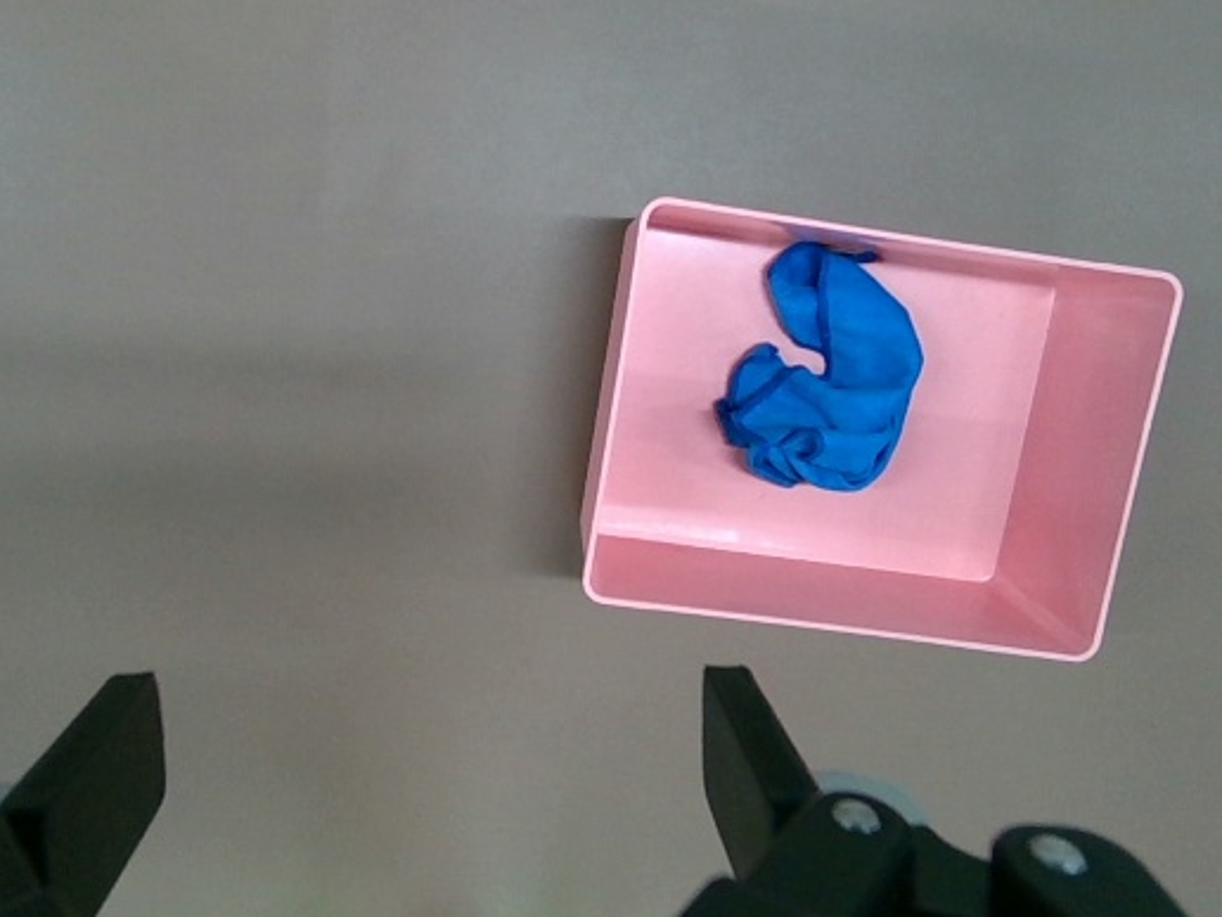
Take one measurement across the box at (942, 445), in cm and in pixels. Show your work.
True size ~ 33.3 cm
Opposite edges: (603, 395), (1137, 475)
Apparent size = sqrt((1137 - 603)**2 + (475 - 395)**2) = 540 px
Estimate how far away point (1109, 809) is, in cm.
68.7
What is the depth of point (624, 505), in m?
0.647
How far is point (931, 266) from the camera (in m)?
0.621
